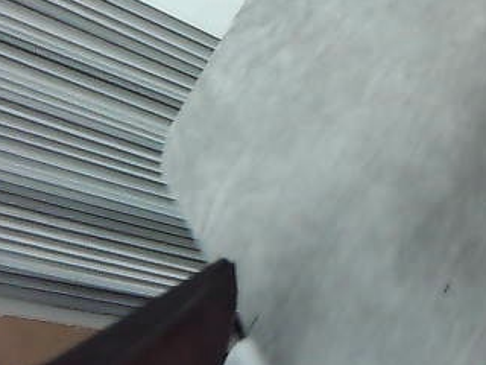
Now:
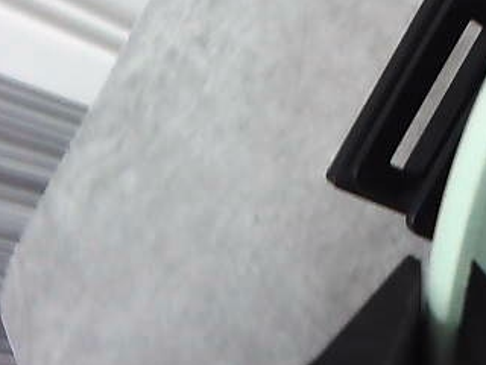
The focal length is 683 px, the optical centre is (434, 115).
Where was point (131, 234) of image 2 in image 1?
[288, 99]
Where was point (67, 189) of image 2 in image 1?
[224, 69]
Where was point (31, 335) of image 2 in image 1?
[194, 186]
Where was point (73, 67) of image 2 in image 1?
out of view
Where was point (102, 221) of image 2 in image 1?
[259, 92]
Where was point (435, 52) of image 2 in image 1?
out of view
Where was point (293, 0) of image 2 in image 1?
out of view
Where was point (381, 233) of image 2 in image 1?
out of view
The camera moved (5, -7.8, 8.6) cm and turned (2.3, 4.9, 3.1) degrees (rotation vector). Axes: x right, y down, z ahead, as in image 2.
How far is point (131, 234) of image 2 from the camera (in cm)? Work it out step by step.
Same point in image 1: (288, 99)
Lens distortion: small
Corrected for the turn = (288, 99) rotated by (-2.3, -4.9, -3.1) degrees = (226, 136)
Disparity in y = 136 - 234 = -98 px
Pixels from centre = 136 - 115 = 21 px
Depth = (focal length × move down - pixels from centre × move ahead) / disparity = (683 × (-7.8) - 21 × 8.6) / (-98) = (-5327.4 - 180.6) / (-98) = -5508 / (-98) = 56.2 cm
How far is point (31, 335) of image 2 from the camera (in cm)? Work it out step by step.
Same point in image 1: (194, 186)
Lens distortion: small
Corrected for the turn = (194, 186) rotated by (-2.3, -4.9, -3.1) degrees = (130, 232)
Disparity in y = 232 - 335 = -103 px
Pixels from centre = 232 - 115 = 117 px
Depth = (focal length × move down - pixels from centre × move ahead) / disparity = (683 × (-7.8) - 117 × 8.6) / (-103) = (-5327.4 - 1006.2) / (-103) = -6333.6 / (-103) = 61.5 cm
